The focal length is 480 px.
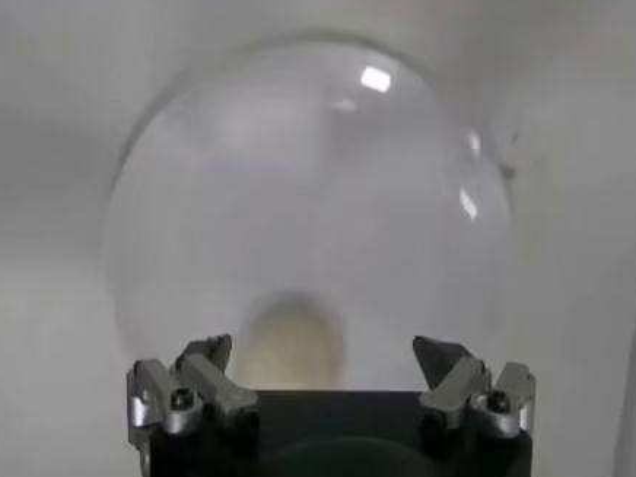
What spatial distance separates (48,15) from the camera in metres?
0.35

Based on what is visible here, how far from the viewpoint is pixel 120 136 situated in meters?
0.36

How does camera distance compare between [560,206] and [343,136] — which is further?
[560,206]

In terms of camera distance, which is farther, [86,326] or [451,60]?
[451,60]

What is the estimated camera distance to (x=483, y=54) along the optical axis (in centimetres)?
42.2

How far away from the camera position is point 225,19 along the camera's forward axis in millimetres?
378

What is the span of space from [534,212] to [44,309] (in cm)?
41.4

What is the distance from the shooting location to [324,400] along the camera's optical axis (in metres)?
0.16

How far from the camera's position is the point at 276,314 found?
382 millimetres

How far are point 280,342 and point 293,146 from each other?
156 mm

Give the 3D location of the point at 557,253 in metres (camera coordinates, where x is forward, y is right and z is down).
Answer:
(0.436, 0.215, 0.013)

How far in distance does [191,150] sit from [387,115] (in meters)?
0.16

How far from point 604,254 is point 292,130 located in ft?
1.01

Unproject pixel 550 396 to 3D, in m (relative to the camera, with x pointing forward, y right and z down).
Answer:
(0.435, 0.208, 0.141)

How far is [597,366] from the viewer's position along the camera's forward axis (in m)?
0.44

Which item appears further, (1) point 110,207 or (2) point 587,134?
(2) point 587,134

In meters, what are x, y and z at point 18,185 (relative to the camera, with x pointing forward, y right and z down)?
(0.348, -0.226, -0.039)

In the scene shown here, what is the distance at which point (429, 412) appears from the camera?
15.2 cm

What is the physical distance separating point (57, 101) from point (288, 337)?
25.5cm

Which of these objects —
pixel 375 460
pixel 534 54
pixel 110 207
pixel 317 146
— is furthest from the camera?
pixel 534 54

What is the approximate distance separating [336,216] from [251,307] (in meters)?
0.10

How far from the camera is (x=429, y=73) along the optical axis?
41.2 cm

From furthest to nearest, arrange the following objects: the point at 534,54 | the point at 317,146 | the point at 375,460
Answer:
the point at 534,54
the point at 317,146
the point at 375,460
